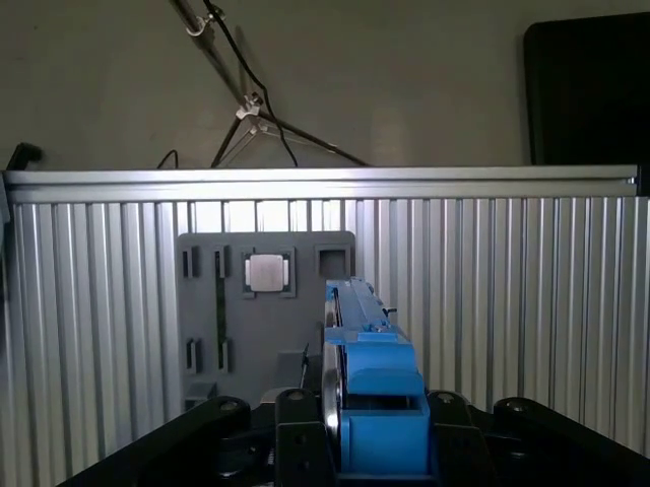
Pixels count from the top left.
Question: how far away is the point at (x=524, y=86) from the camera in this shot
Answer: Roughly 49.7 in.

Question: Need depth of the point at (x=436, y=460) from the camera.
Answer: Roughly 3.1 in.

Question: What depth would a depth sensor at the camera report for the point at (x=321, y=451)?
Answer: Roughly 3.0 in.

